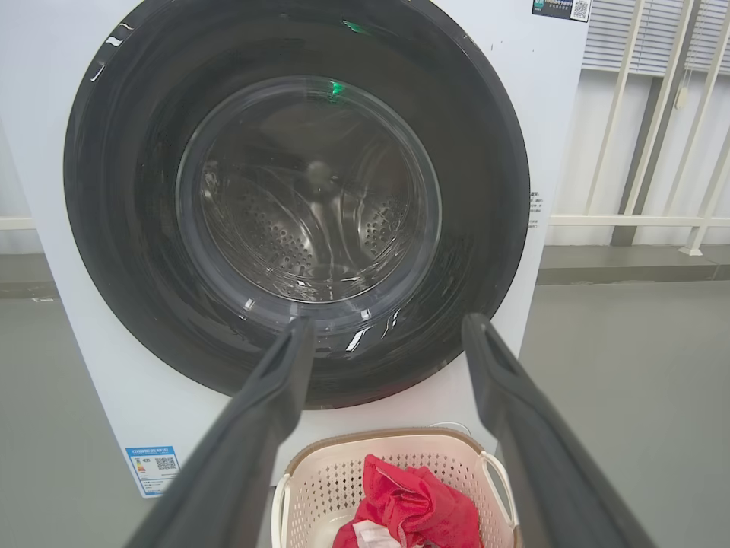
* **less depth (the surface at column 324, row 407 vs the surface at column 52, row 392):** The surface at column 324, row 407.
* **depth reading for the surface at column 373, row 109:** 0.370 m.
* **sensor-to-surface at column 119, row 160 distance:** 0.354 m.
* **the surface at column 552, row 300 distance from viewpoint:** 1.191 m.
